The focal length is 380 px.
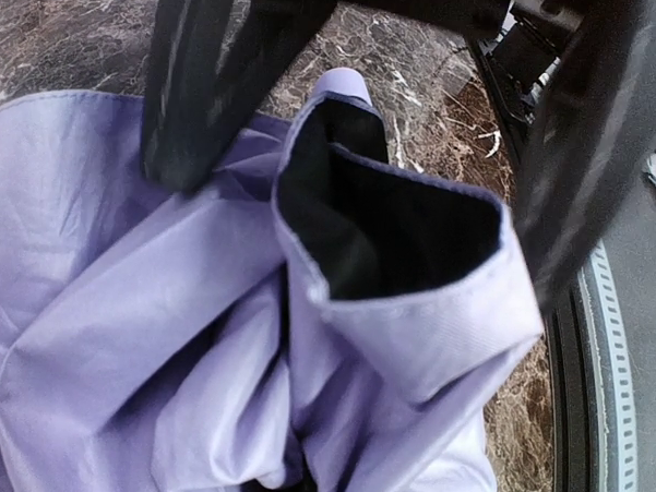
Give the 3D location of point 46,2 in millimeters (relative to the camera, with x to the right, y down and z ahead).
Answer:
(-228, -201, 199)

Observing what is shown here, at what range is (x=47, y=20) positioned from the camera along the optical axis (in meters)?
0.191

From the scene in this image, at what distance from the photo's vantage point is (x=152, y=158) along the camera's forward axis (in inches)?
2.33

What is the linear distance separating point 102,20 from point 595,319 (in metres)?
0.450

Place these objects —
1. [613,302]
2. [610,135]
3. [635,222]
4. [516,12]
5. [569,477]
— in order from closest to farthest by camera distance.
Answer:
1. [610,135]
2. [569,477]
3. [613,302]
4. [516,12]
5. [635,222]

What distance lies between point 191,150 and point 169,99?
0.49 inches

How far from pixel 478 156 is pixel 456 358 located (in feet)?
0.910

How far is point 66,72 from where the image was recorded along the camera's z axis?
0.178 meters

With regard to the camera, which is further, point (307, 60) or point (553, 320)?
point (307, 60)

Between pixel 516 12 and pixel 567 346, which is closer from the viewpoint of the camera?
pixel 567 346

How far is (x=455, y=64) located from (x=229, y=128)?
1.190 ft

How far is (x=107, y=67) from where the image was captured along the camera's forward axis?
190 mm

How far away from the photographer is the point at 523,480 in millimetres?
165

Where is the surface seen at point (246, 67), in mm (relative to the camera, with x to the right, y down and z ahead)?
(-18, -40, 76)

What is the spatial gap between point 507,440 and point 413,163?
184 mm

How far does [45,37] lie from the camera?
0.184 metres

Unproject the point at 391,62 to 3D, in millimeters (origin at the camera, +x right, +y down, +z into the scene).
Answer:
(57, -162, 302)

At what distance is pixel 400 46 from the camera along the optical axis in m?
0.325

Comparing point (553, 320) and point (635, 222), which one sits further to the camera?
point (635, 222)

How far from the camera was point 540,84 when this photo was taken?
14.97 inches

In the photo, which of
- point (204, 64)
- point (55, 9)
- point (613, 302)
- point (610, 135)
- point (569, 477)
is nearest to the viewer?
point (610, 135)

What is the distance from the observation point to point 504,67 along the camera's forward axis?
36.9 cm

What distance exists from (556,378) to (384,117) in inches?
8.56
